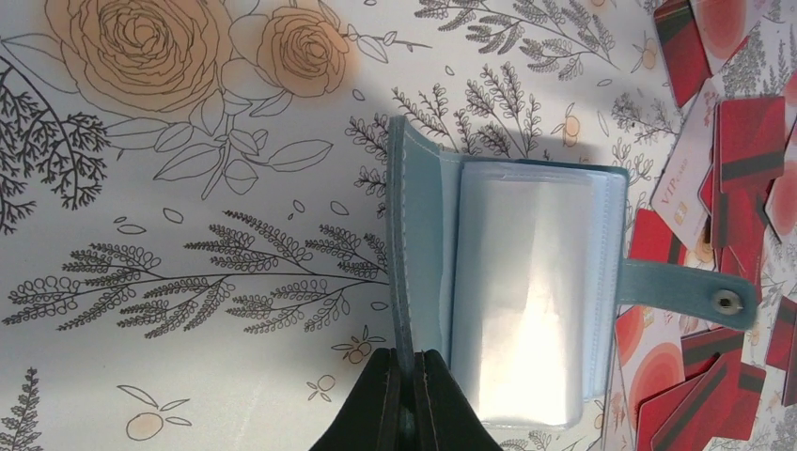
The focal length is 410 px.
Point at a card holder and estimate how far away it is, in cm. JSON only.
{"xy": [435, 197], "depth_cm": 14.2}
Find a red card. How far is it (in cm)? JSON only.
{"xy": [657, 246], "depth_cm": 22.0}
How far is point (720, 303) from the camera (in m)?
0.16
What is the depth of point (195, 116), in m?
0.11
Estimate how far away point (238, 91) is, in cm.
11.4
